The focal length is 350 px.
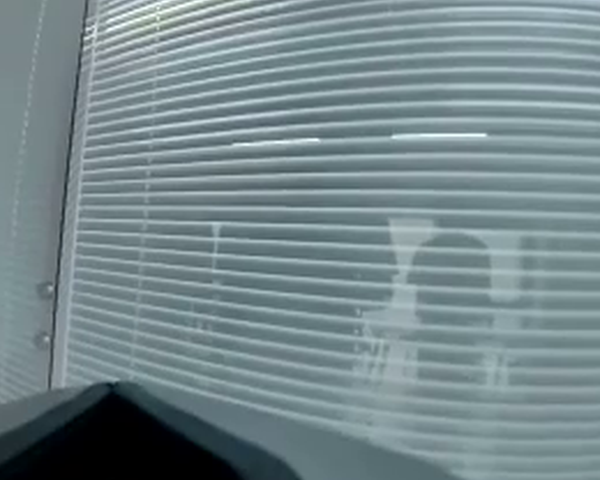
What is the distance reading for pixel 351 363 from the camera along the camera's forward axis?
1.565 feet

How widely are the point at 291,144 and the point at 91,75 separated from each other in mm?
419

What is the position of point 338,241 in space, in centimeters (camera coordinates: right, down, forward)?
(4.9, 0.2, 48.4)

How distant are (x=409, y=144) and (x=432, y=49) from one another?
139 millimetres

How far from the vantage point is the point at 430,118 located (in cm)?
47.6

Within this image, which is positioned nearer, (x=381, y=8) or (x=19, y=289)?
(x=381, y=8)

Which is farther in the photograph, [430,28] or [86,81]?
[86,81]

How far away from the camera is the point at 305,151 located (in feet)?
1.615

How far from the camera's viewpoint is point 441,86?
0.474 metres

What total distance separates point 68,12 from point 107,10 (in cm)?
12.5

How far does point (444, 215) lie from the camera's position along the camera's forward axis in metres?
0.472

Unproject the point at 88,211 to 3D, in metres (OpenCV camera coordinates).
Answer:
(-0.360, -0.049, 0.529)

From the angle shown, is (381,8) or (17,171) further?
(17,171)

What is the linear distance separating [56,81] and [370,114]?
60.2 centimetres

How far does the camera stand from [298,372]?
48.2cm

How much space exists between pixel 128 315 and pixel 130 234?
13.5 centimetres

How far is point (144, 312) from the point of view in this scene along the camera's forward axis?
1.674ft

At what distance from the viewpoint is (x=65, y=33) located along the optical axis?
0.553 meters

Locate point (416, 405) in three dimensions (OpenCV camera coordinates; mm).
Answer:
(160, 206, 466)

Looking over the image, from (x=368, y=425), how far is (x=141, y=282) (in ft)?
1.265

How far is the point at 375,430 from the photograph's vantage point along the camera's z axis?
1.543 ft
